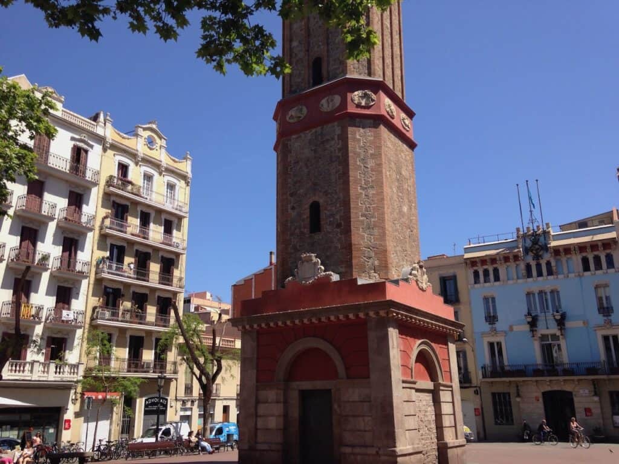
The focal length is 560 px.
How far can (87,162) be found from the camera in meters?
33.3

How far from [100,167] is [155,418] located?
15.7 metres

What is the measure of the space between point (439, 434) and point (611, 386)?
2171 centimetres

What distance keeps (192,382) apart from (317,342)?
24012 millimetres

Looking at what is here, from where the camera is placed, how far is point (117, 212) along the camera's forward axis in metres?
34.8

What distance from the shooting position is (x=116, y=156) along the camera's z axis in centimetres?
3519

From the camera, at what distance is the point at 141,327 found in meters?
33.6

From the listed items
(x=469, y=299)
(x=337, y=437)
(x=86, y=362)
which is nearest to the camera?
(x=337, y=437)

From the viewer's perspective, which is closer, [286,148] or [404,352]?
[404,352]

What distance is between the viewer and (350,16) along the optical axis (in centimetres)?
940

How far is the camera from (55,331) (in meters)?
29.8

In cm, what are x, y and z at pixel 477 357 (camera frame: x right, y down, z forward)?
(1165, 872, 3847)

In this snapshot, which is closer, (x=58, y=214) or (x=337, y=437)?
(x=337, y=437)

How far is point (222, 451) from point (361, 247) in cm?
1653

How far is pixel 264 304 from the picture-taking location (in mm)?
17984

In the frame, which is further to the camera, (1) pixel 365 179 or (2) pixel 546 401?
(2) pixel 546 401

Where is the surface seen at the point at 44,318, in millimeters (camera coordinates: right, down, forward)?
(-13962, 4569, 29281)

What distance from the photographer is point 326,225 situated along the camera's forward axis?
1830cm

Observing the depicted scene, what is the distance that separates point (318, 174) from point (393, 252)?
3.70 metres

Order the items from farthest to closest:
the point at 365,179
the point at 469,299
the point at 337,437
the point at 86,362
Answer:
the point at 469,299
the point at 86,362
the point at 365,179
the point at 337,437

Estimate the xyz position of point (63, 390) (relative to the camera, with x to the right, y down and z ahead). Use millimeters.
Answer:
(-12954, 8345, 29234)

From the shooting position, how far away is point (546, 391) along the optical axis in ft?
117

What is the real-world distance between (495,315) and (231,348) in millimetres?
19197
